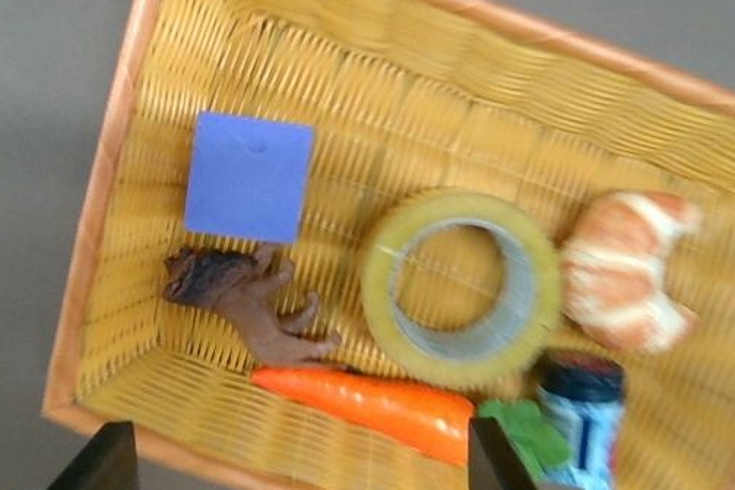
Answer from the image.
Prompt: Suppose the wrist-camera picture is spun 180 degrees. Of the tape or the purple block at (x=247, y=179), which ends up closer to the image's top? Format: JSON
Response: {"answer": "the tape"}

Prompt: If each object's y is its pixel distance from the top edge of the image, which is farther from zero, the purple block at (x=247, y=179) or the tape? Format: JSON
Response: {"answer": "the tape"}

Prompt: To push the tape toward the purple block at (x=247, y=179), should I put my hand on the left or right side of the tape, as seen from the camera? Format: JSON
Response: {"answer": "right"}

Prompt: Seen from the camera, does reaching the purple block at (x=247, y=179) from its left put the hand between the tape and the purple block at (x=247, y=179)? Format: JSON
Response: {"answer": "no"}

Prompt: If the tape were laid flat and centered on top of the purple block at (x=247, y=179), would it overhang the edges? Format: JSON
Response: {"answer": "yes"}

